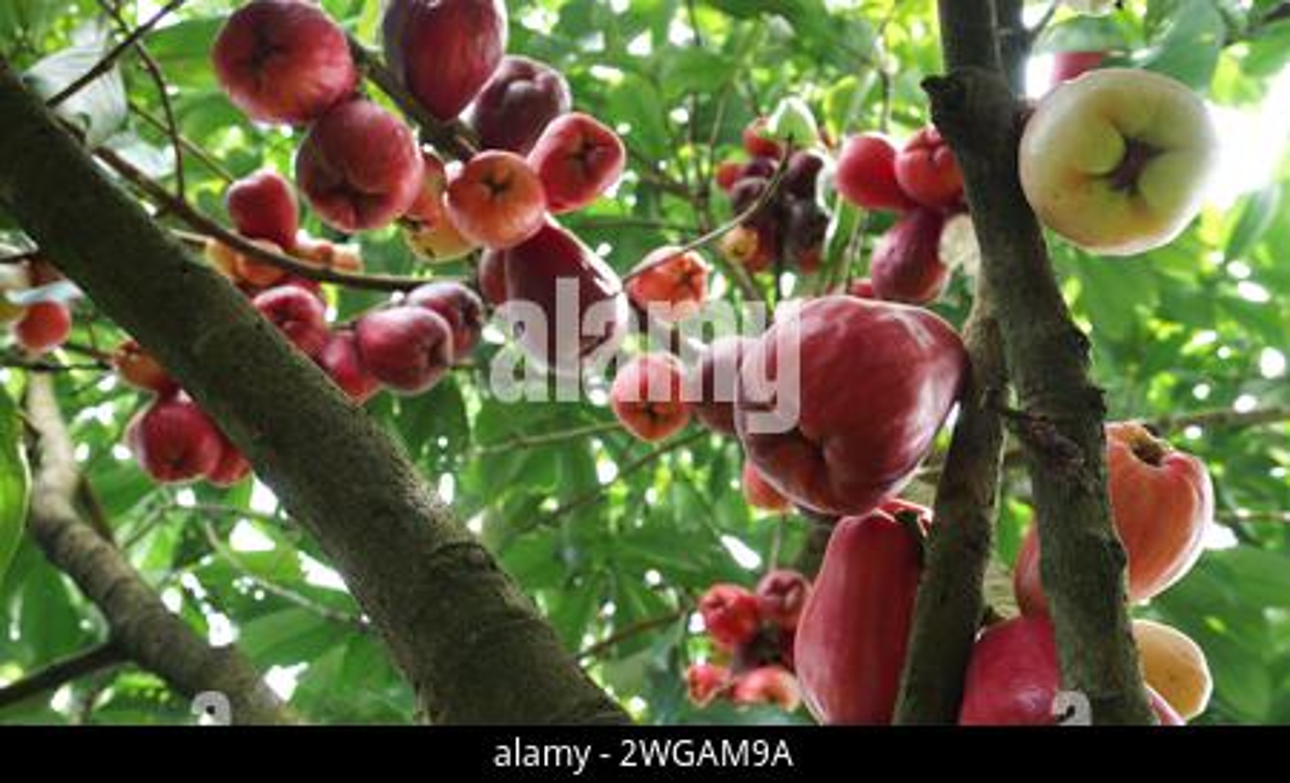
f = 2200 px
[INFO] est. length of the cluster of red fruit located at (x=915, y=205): 3.3 inches
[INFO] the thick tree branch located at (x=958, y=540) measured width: 0.8 inches
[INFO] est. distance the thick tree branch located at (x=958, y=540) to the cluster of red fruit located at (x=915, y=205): 18.0 inches
